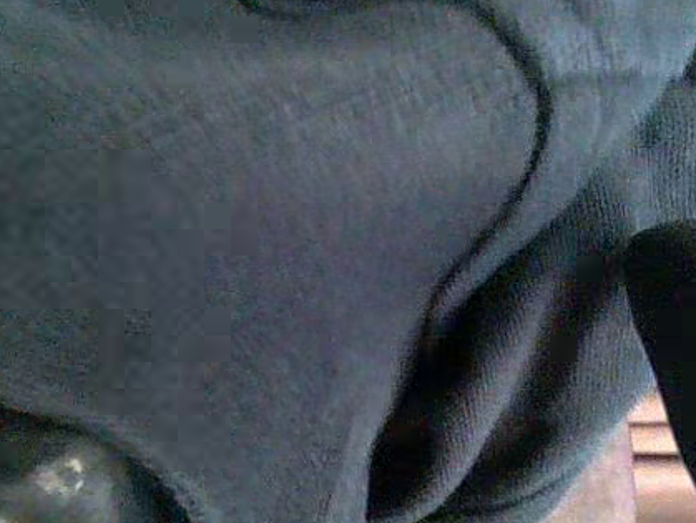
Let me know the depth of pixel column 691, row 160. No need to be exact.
about 10 cm
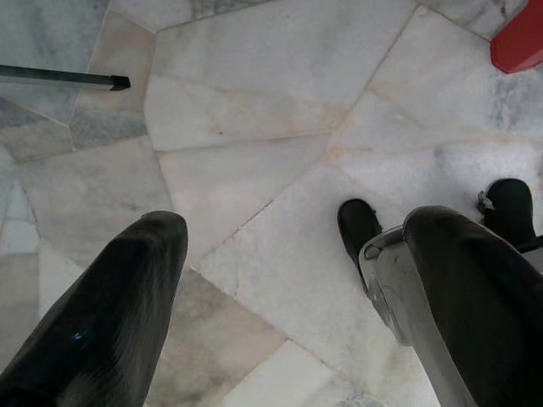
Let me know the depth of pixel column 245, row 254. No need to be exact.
about 66 cm
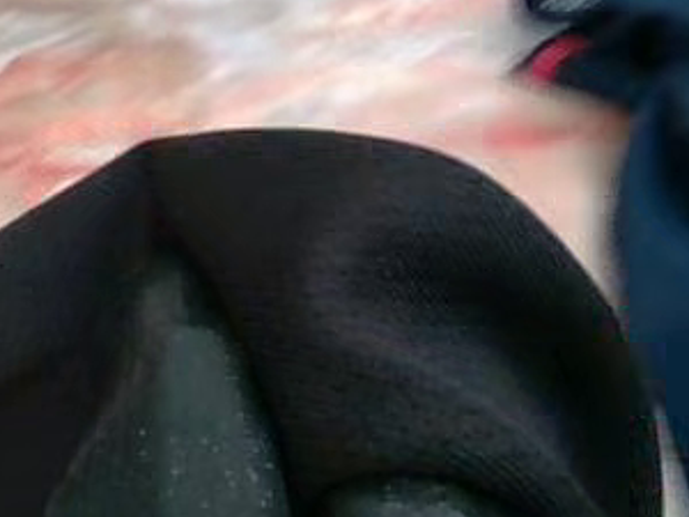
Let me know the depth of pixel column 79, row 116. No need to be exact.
about 39 cm
